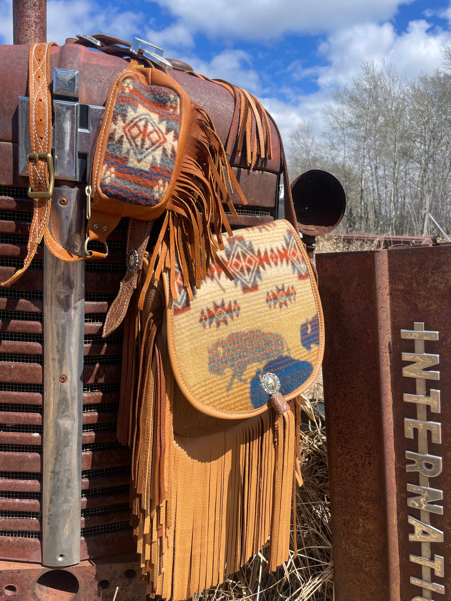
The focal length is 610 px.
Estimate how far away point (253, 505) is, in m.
0.908
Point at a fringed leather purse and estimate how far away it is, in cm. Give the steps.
Pixel: (220, 408)
Edge pixels: (184, 597), (286, 195)
Size in pixels = √((286 - 184)² + (597 - 195)²) = 415 px
Physical size ≈ 59.7 cm
Distance = focal length × physical size / size in pixels = 610 × 59.7 / 415 = 87.8 cm
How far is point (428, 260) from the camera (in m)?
0.884
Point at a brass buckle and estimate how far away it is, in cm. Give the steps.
Pixel: (50, 174)
Edge pixels: (41, 152), (44, 197)
Size in pixels = √((44 - 41)² + (197 - 152)²) = 45 px
Physical size ≈ 5.9 cm
Distance = focal length × physical size / size in pixels = 610 × 5.9 / 45 = 80.0 cm
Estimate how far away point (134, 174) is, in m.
0.774
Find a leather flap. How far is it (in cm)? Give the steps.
Pixel: (248, 324)
Edge pixels: (208, 414), (291, 226)
Size in pixels = √((291 - 208)² + (414 - 226)²) = 206 px
Physical size ≈ 29.6 cm
Distance = focal length × physical size / size in pixels = 610 × 29.6 / 206 = 87.7 cm
